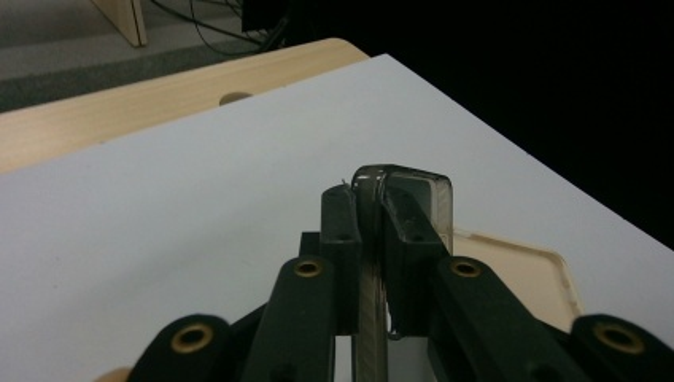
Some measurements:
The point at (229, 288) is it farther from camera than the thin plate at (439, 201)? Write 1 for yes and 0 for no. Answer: 1
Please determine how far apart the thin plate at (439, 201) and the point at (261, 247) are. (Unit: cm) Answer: 17.9 centimetres
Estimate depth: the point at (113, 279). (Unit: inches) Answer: 9.1 inches
